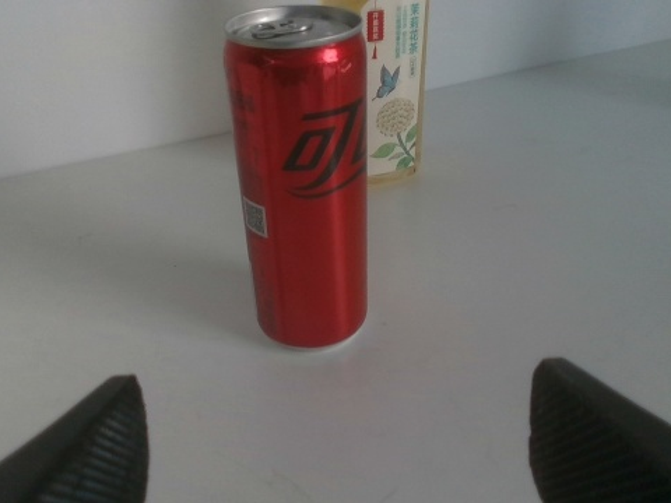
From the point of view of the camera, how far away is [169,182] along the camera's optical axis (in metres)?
0.467

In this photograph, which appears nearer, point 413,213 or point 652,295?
point 652,295

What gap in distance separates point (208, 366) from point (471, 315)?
0.135 meters

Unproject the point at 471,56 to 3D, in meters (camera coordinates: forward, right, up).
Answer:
(0.597, 0.127, 0.182)

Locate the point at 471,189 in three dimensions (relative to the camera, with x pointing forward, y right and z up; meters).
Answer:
(0.444, 0.095, 0.043)

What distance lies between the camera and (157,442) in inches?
10.35

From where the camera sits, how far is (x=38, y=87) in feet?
1.494

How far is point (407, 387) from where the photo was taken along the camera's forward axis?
286mm

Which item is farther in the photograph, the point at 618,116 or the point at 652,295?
the point at 618,116

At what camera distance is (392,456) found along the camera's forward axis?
25.4cm

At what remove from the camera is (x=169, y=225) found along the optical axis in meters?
0.415

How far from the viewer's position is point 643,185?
17.29 inches

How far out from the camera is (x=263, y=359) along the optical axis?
0.304 metres

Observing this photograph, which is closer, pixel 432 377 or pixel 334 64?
pixel 334 64

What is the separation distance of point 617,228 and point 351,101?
23.0 cm

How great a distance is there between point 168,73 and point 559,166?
303 millimetres

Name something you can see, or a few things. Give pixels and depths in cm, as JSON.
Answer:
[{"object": "can", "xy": [305, 173], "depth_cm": 24.9}]

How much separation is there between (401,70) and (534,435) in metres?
0.317
